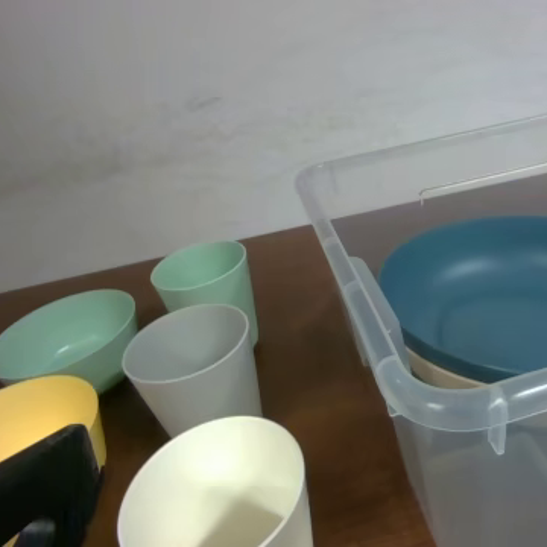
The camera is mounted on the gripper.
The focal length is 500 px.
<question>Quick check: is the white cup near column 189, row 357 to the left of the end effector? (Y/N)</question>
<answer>Y.</answer>
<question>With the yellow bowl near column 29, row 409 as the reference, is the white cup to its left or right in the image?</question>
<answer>Right.</answer>
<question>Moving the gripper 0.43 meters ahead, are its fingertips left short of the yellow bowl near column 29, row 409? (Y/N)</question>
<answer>N.</answer>
